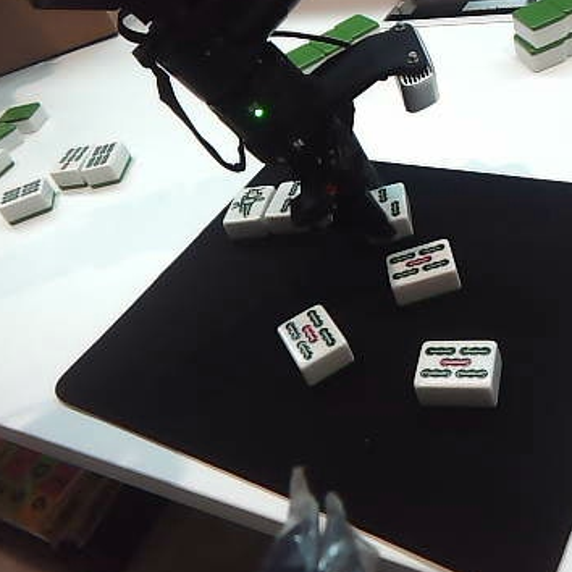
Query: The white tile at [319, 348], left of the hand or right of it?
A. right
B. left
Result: B
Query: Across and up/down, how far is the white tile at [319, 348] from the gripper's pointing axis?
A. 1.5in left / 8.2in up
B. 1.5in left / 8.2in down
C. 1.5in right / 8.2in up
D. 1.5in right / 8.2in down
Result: B
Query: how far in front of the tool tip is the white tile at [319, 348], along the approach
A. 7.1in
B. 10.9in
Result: B
